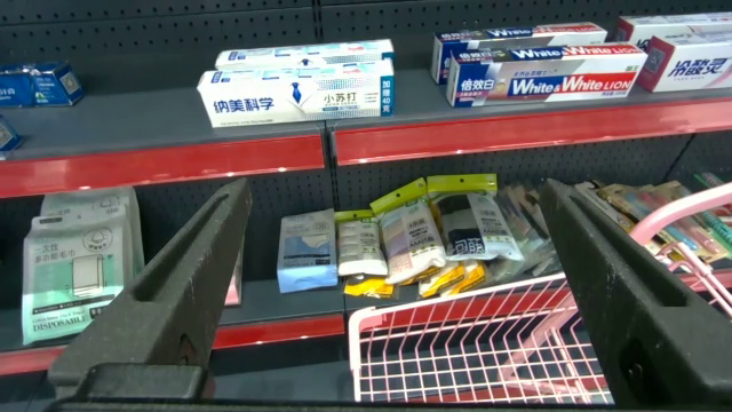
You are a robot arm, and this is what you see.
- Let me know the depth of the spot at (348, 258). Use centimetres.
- approx. 77.2 cm
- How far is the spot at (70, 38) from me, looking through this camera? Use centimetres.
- approx. 61.2 cm
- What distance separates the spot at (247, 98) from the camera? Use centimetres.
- approx. 41.9 cm
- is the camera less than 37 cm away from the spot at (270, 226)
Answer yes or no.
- no
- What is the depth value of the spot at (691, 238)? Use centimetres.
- approx. 91.5 cm
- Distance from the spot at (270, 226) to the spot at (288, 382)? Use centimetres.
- approx. 44.4 cm
